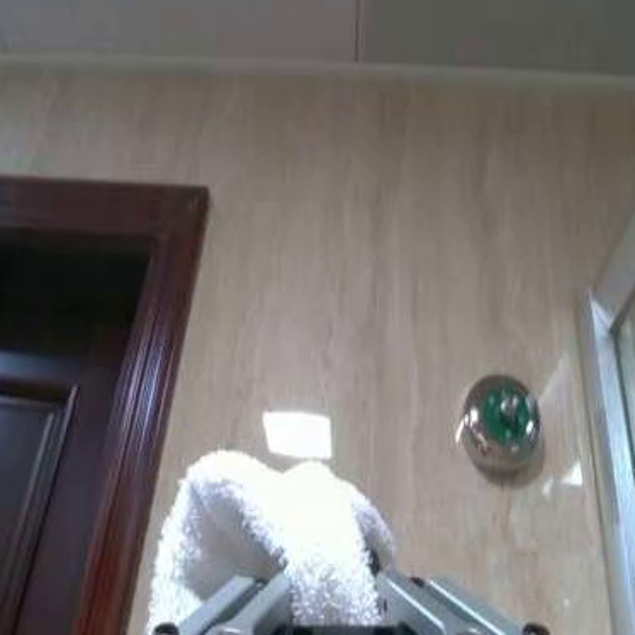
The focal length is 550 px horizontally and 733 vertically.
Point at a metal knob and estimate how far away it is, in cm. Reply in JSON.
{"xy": [498, 432], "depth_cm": 64.6}
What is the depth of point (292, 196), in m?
0.834
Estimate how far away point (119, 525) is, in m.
0.625
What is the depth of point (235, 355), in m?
0.723
